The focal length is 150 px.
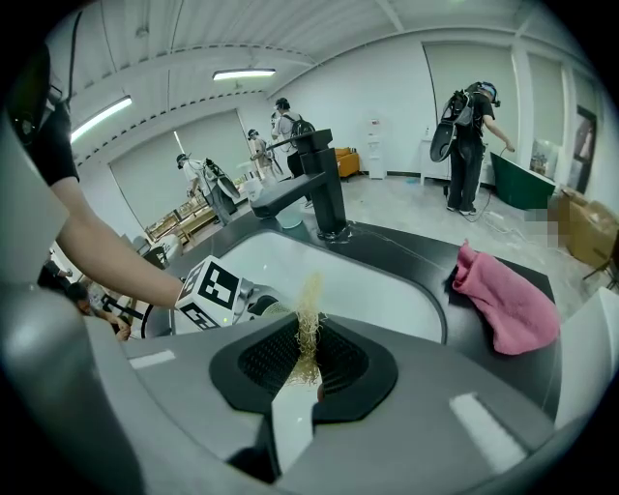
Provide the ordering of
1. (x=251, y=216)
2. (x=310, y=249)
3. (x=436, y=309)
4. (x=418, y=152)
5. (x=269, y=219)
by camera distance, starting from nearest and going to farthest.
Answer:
(x=436, y=309), (x=310, y=249), (x=269, y=219), (x=251, y=216), (x=418, y=152)

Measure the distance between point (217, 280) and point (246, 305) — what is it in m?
0.071

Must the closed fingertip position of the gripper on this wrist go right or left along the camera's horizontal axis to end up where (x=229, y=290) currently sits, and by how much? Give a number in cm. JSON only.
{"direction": "left", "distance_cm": 10.3}

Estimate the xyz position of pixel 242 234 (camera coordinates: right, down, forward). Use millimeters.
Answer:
(-202, -24, 418)

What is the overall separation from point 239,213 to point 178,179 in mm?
1868

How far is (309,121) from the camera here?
3100 mm

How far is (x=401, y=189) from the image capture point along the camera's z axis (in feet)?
7.041

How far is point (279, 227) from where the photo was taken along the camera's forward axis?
1.259 feet

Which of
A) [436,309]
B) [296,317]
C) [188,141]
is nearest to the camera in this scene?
[296,317]

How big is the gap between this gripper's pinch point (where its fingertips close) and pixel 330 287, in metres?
0.127

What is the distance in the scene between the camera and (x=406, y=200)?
183.0 cm

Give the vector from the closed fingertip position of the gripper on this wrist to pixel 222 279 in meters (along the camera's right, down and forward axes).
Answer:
(-0.112, -0.001, 0.074)

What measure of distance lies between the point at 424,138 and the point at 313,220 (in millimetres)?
2779

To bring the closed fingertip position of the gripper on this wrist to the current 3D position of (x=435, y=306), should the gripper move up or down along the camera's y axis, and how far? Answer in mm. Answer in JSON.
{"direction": "down", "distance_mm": 26}

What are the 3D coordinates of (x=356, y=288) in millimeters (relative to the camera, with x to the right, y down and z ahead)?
(70, 69, 206)

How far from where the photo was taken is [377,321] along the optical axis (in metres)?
0.158

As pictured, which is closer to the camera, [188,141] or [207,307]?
[207,307]

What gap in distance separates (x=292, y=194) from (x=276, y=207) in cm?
2.8

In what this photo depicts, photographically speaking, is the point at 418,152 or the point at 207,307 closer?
the point at 207,307

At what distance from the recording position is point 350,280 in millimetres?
219

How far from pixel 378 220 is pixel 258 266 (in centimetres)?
165.2

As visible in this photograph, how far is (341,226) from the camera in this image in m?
0.273

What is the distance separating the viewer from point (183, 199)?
2956 millimetres

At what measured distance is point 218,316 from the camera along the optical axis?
0.149 m

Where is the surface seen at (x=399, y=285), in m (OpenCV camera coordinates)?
(0.127, 0.061, 0.180)

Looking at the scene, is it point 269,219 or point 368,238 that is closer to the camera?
point 368,238

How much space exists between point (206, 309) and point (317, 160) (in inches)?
9.57
